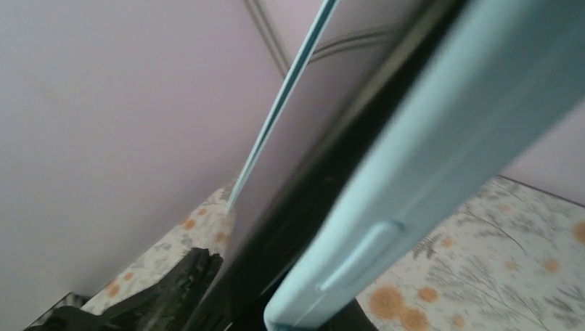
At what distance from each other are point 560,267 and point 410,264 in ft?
0.56

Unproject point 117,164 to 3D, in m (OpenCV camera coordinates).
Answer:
(-0.372, -0.002, 0.663)

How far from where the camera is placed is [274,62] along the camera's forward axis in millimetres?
774

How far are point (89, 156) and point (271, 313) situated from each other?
2.281 feet

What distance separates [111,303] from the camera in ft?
2.10

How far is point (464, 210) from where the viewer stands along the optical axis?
1.501ft

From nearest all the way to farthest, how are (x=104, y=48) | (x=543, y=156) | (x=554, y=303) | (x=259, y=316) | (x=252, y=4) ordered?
(x=259, y=316) < (x=554, y=303) < (x=543, y=156) < (x=104, y=48) < (x=252, y=4)

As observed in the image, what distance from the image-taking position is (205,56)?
0.68 meters

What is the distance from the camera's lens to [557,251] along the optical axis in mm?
371

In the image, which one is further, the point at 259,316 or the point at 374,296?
the point at 374,296

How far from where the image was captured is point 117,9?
22.22 inches

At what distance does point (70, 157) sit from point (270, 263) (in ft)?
2.29

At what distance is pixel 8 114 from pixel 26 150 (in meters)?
0.07

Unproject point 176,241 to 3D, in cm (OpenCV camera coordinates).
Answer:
(-25.5, 16.7, 68.6)

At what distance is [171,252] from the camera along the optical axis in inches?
26.26

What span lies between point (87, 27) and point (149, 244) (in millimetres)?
493

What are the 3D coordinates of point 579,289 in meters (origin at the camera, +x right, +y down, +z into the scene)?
(0.319, 0.137, 0.339)

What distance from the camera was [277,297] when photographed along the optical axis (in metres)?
0.07

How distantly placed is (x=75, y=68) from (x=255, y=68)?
360 mm

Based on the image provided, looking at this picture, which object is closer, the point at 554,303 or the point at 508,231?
the point at 554,303

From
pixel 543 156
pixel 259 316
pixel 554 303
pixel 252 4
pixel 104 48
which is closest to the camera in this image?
pixel 259 316

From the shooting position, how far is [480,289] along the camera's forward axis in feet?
1.24

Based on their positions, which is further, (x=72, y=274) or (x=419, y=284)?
(x=72, y=274)
